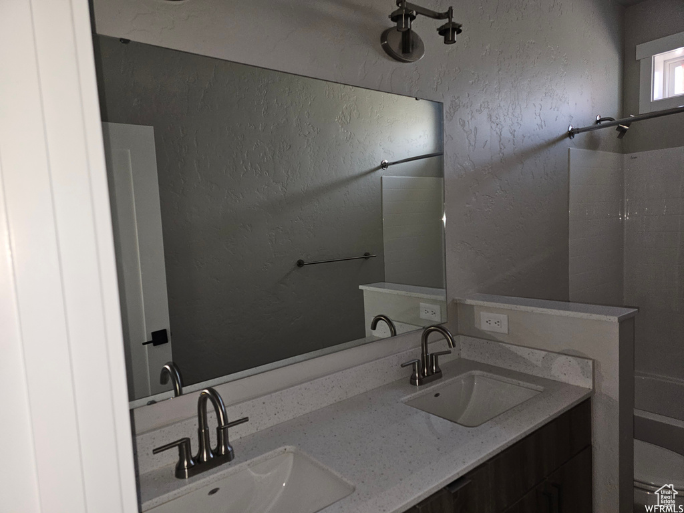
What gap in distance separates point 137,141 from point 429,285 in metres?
1.22

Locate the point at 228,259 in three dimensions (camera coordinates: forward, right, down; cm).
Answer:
(132, -33, 1)

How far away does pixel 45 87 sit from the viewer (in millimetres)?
296

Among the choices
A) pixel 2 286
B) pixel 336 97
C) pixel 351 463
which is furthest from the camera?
pixel 336 97

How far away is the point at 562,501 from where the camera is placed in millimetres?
1486

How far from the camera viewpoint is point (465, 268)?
2.02 m

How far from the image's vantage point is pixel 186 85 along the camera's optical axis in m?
1.23

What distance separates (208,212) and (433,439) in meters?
0.90

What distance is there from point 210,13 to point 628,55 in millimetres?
3096

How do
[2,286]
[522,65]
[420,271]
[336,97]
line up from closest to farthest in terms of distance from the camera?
[2,286] < [336,97] < [420,271] < [522,65]

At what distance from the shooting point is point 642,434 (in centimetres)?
269

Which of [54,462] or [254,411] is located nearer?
[54,462]

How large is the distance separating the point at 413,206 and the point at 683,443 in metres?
2.18

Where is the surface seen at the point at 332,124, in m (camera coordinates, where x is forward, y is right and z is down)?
(1.51, -0.03, -0.44)

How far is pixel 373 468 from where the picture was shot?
44.3 inches

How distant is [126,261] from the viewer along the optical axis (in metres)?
1.14

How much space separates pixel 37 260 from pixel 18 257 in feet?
0.04

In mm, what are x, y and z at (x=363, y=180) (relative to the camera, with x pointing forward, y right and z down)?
(1597, 75, -270)

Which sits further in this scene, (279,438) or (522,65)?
(522,65)

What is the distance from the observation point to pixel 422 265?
1827 mm

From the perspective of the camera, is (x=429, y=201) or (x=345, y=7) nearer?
(x=345, y=7)

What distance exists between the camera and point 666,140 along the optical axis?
302 centimetres

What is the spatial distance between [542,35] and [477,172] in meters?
0.97
